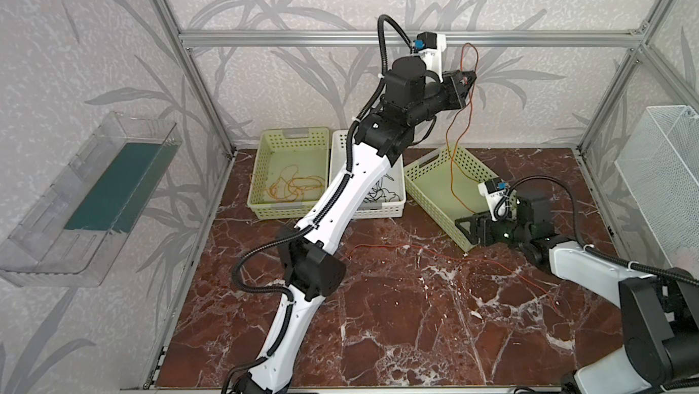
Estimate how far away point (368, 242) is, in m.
1.010
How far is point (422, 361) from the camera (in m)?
0.821
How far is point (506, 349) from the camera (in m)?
0.836
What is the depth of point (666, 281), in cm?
50.5
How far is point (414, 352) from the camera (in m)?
0.833
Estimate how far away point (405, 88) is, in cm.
59.0
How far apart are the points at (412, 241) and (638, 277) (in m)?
0.590
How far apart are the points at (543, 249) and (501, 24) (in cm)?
59.8
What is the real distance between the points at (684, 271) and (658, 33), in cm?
72.1
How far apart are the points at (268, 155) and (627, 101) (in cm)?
109.1
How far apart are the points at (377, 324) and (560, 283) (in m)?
0.468
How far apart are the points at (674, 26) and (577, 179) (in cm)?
46.5
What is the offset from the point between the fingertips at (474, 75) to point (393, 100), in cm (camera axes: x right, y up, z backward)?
-16.5, -7.9, 13.6
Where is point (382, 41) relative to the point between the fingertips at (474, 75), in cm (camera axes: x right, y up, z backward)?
-18.2, 0.8, 16.3
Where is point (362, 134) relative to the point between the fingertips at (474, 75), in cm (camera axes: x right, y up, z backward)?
-21.6, -13.5, 12.9
